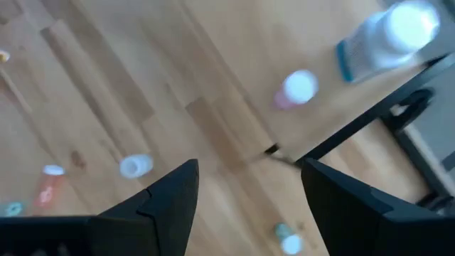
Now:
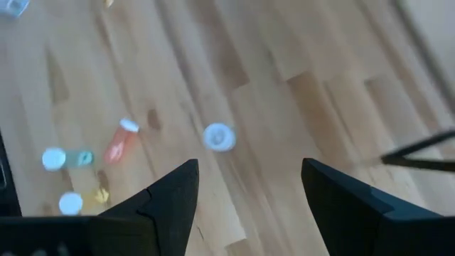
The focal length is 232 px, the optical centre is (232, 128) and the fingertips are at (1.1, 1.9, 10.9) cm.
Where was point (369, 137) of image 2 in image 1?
[253, 137]
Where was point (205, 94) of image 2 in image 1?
[120, 129]
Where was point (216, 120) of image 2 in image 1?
[133, 149]
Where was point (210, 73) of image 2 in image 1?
[120, 111]
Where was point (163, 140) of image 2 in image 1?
[90, 175]
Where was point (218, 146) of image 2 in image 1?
[135, 173]
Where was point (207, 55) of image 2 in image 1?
[115, 95]
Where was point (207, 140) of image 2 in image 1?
[124, 171]
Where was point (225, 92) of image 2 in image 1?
[137, 124]
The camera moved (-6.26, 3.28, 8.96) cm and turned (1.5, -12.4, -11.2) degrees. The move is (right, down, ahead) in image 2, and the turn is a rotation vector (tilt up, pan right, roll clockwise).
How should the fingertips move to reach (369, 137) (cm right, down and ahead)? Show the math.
In image 1: (253, 137)
Lens distortion: small
Corrected for the turn = (253, 137) rotated by (-1.5, 12.4, 11.2) degrees = (302, 153)
Parallax in x = 302 - 369 = -67 px
Pixels from centre = 302 - 232 = 70 px
Depth = (focal length * move right - pixels from centre * move ahead) / parallax = (232 * (-6.26) - 70 * 8.96) / (-67) = (-1452.32 - 627.2) / (-67) = -2079.52 / (-67) = 31.0 cm
Right of the camera ≈ 18.5 cm
Down from the camera ≈ 1.2 cm
From the fingertips = (right, down, depth) - fingertips = (18.5, 1.2, 31.0) - (1.1, 1.9, 10.9) = (17.4, -0.7, 20.1) cm
Between the fingers? no
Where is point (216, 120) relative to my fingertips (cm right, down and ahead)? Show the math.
In image 1: (133, 149)
Lens distortion: small
Corrected for the turn = (133, 149) rotated by (-1.5, 12.4, 11.2) degrees = (185, 140)
Parallax in x = 185 - 216 = -31 px
Pixels from centre = 185 - 232 = -47 px
Depth = (focal length * move right - pixels from centre * move ahead) / parallax = (232 * (-6.26) - (-47) * 8.96) / (-31) = (-1452.32 - (-421.12)) / (-31) = -1031.2 / (-31) = 33.3 cm
Right of the camera = (x - centre x) * depth / focal length = (216 - 232) * 33.3 / 232 = -2.3 cm
Down from the camera = (y - centre y) * depth / focal length = (120 - 128) * 33.3 / 232 = -1.1 cm
From the fingertips = (right, down, depth) - fingertips = (-2.3, -1.1, 33.3) - (1.1, 1.9, 10.9) = (-3.4, -3.0, 22.4) cm
Between the fingers? no
